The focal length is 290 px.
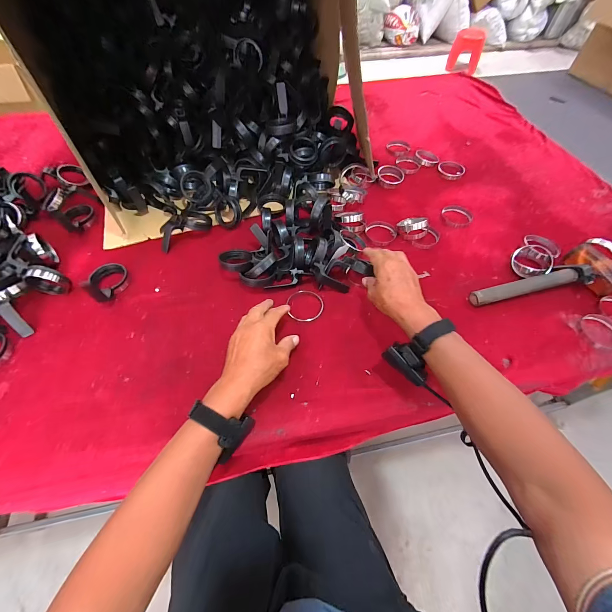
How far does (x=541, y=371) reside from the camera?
48.7cm

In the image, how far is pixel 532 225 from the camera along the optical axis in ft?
2.105

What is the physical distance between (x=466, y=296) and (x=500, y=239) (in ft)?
0.627

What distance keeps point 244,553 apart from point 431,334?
0.417m

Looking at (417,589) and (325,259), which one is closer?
(325,259)

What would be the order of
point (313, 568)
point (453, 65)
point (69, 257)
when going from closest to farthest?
point (313, 568), point (69, 257), point (453, 65)

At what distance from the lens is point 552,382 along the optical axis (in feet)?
1.623

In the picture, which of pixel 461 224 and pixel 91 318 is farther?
pixel 461 224

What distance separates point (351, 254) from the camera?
60.6cm

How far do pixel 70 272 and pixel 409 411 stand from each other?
0.694m

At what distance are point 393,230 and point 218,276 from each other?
0.396m

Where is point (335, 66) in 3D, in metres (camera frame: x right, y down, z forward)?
(0.073, -0.592, 0.718)

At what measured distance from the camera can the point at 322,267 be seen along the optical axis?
556 mm

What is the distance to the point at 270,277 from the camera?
56.7cm

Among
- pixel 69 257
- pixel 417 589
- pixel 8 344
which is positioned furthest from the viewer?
pixel 417 589

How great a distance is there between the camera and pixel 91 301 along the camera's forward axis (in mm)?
555

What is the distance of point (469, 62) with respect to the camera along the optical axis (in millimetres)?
1999

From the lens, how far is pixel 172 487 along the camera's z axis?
1.022ft

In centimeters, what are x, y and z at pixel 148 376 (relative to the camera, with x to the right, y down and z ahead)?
(-26.1, 11.8, 48.3)

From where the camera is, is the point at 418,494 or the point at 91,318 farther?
the point at 418,494

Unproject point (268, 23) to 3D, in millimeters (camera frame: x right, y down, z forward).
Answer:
(-85, -647, 667)

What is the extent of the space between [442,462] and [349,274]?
709 millimetres

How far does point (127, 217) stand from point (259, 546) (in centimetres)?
72.1
